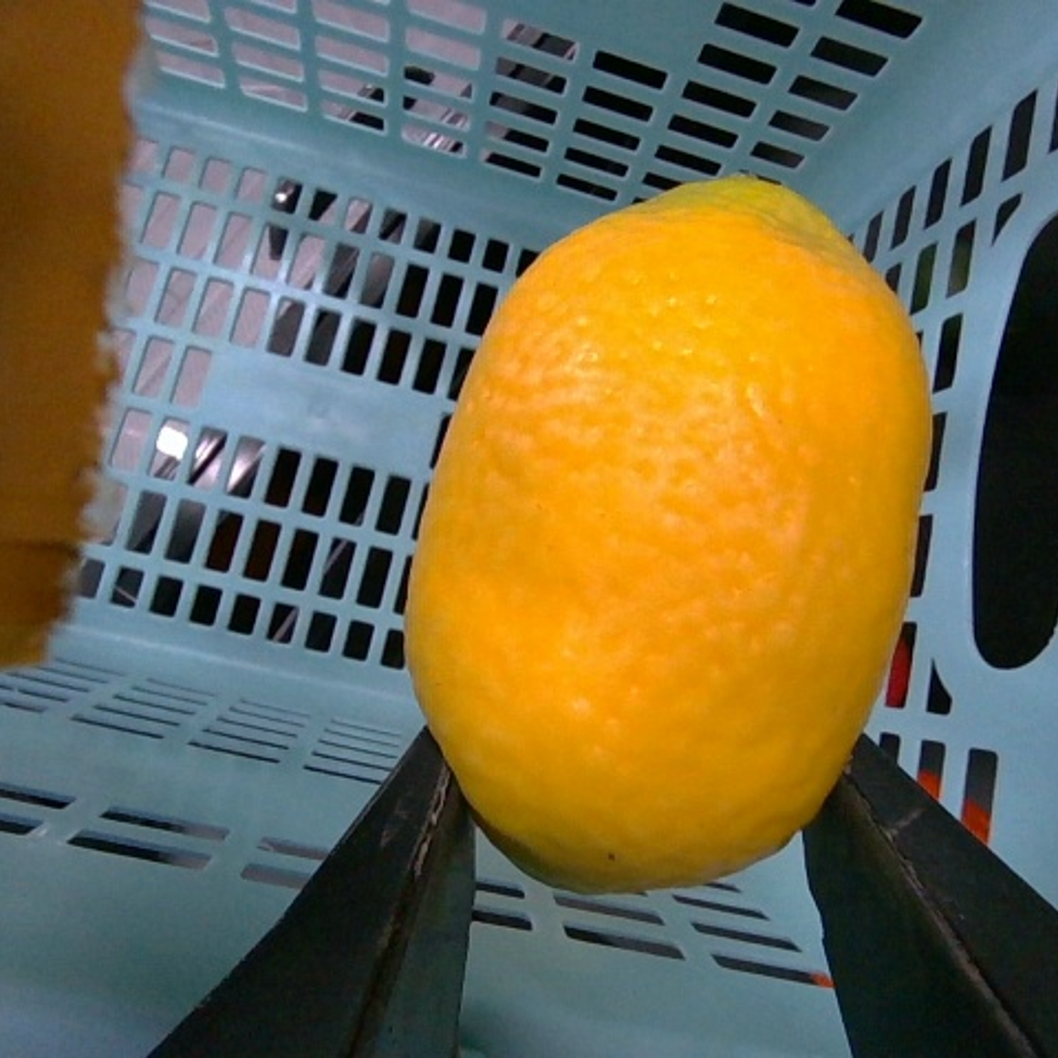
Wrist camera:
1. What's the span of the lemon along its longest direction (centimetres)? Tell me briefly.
Somewhere around 7.4 cm.
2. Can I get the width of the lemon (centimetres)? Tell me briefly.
4.6 cm, roughly.
